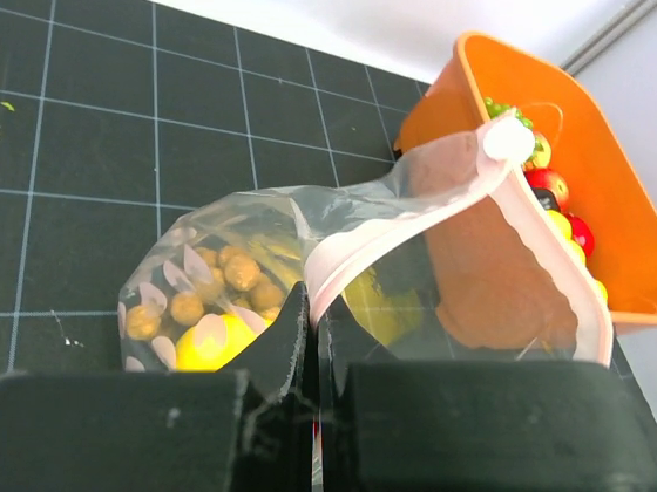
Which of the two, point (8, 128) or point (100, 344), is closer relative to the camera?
point (100, 344)

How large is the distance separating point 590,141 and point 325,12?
41.9cm

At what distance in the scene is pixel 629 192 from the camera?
1.957ft

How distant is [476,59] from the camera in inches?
23.38

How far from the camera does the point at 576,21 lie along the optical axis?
767 mm

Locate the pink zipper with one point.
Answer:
[397, 224]

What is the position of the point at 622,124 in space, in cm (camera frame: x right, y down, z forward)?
(49.6, -20.5, 77.0)

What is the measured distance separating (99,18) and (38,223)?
0.273 m

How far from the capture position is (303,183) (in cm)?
53.9

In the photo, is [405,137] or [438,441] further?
[405,137]

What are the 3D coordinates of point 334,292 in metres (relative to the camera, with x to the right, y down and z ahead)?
(0.002, 0.012, 0.119)

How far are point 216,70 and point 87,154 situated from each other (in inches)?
8.06

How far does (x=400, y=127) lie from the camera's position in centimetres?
68.9

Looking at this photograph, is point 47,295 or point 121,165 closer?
point 47,295

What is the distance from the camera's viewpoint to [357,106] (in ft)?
2.173

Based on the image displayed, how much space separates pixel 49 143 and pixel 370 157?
14.69 inches

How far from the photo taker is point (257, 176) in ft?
1.673

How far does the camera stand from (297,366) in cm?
8.8
